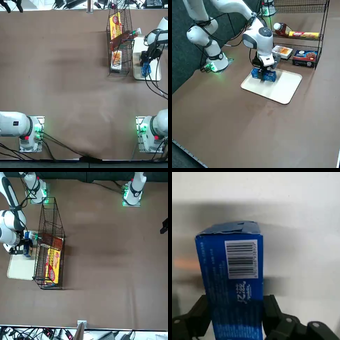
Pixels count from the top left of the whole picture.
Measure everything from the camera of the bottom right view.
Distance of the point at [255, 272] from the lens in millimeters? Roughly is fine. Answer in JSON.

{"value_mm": 113}

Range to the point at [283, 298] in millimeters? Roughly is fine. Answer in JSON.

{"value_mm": 197}

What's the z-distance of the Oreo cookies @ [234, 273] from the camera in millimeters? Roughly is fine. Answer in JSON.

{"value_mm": 113}

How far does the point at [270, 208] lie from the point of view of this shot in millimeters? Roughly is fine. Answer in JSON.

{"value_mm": 152}

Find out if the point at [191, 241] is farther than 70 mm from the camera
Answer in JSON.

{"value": true}

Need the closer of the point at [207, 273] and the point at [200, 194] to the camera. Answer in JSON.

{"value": "point at [207, 273]"}

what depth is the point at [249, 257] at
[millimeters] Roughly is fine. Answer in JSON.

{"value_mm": 109}

